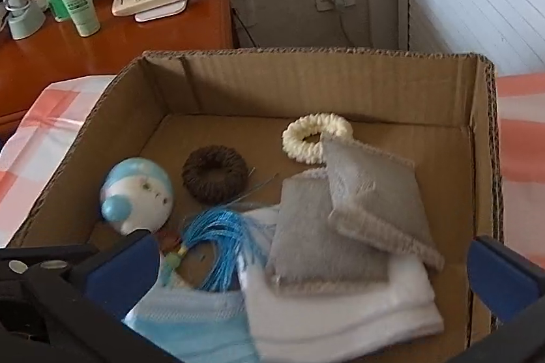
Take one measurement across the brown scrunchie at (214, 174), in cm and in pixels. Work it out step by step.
Physical size ≈ 4.7 cm
Edge pixels: (182, 181), (250, 168)
Size in pixels = √((250 - 182)² + (181 - 168)²) = 69 px
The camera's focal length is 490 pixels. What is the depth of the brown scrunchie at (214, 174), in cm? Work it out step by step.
Depth = focal length × physical size / size in pixels = 490 × 4.7 / 69 = 33.4 cm
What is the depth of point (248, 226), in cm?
27.8
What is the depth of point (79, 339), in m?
0.063
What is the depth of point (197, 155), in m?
0.331
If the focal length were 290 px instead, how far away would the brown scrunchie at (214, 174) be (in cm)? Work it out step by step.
Depth = focal length × physical size / size in pixels = 290 × 4.7 / 69 = 19.8 cm
